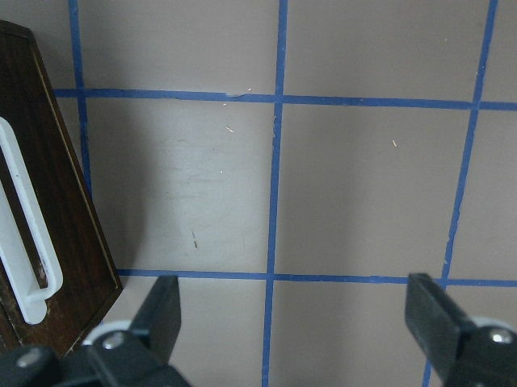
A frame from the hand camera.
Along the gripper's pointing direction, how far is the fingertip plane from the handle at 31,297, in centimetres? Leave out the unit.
14.7
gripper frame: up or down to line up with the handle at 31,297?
down
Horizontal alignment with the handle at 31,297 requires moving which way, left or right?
left
